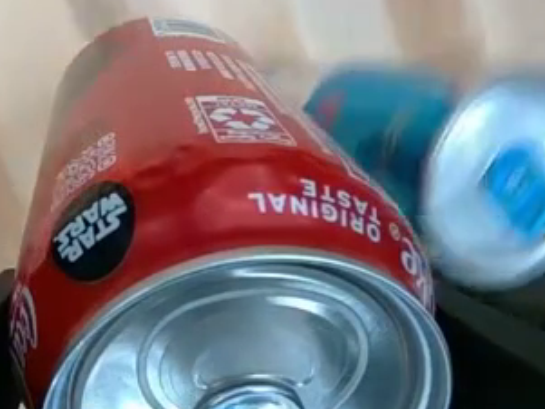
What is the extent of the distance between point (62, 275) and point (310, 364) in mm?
36

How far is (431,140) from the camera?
148mm

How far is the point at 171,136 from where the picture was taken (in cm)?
8.3

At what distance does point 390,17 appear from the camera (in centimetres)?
28.0

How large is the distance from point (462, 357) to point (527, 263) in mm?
76

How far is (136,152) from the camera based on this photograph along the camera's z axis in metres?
0.082

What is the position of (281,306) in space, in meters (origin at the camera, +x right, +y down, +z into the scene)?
(0.001, 0.013, 0.079)

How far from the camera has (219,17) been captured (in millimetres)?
248

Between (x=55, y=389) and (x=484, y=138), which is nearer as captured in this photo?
(x=55, y=389)

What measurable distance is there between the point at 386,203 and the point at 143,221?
0.035m

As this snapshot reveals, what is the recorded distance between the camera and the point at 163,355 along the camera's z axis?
77 millimetres

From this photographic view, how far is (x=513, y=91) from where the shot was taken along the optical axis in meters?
0.148

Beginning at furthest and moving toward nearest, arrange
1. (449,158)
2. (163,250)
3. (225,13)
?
(225,13) → (449,158) → (163,250)

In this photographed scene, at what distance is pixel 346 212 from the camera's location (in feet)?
0.259

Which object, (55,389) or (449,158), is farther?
(449,158)

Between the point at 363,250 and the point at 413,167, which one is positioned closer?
the point at 363,250

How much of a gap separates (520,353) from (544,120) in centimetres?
8.9

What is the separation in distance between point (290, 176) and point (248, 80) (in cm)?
4.2

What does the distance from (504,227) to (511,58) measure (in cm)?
18.5

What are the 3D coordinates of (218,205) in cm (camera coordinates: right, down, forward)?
(-0.7, 0.0, 7.3)

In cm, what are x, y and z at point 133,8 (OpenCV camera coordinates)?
(-5.7, -8.0, 23.3)

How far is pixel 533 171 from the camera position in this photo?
15.4 cm

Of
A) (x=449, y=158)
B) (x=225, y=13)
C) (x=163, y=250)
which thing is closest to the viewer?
(x=163, y=250)
